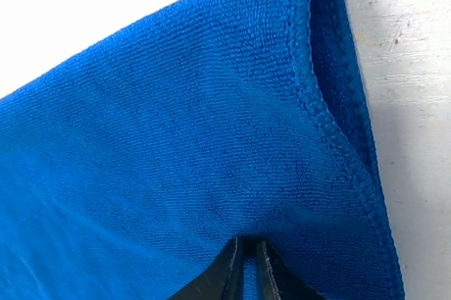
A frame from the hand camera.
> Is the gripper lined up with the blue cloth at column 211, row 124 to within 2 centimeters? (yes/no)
No.
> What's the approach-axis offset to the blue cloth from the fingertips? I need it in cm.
2.4
